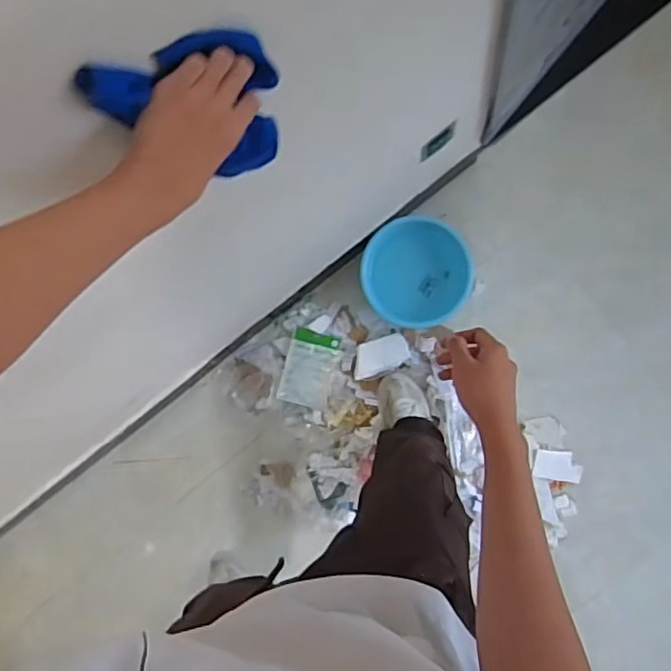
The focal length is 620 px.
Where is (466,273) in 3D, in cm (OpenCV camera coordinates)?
(30.4, -13.7, 138.1)

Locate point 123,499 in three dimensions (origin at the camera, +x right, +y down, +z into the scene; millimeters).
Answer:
(-511, 408, 1542)

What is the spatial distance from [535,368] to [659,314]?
25.53 inches

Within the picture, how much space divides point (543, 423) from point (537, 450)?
6.6 centimetres

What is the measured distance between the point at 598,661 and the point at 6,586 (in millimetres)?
1545

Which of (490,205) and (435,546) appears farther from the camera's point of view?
(490,205)

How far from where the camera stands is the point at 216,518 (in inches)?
59.36

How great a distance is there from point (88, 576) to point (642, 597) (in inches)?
56.76

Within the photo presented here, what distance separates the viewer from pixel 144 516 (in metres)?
1.540

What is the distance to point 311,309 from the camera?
4.930 feet

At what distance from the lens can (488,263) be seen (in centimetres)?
146.6

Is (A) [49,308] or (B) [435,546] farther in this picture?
(B) [435,546]

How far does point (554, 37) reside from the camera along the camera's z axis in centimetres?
120.4

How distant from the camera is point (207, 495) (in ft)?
4.982

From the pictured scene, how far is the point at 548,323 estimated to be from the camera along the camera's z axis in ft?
4.566

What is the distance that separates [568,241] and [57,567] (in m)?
1.443

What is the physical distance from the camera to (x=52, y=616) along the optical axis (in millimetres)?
1524

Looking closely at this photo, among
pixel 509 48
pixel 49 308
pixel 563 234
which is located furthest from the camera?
pixel 563 234

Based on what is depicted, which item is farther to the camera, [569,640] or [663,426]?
[663,426]

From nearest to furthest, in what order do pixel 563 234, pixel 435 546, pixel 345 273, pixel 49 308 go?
pixel 49 308 < pixel 435 546 < pixel 563 234 < pixel 345 273

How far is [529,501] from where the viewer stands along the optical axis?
501 mm

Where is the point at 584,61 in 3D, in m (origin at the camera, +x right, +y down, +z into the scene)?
(0.612, -0.660, 1.474)

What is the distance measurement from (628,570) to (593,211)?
100.5cm
